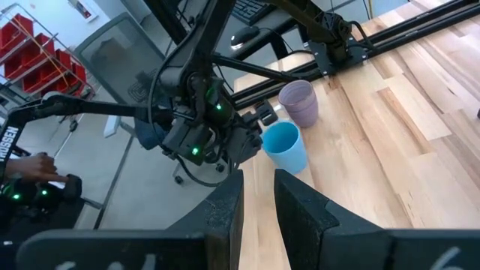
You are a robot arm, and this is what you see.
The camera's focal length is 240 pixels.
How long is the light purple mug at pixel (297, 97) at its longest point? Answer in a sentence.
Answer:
End to end, the light purple mug at pixel (297, 97) spans about 11.7 centimeters.
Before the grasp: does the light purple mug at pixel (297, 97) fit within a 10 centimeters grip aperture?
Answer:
yes
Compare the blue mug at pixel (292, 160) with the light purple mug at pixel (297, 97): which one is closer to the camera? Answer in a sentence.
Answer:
Between the blue mug at pixel (292, 160) and the light purple mug at pixel (297, 97), the one closer to the camera is the blue mug.
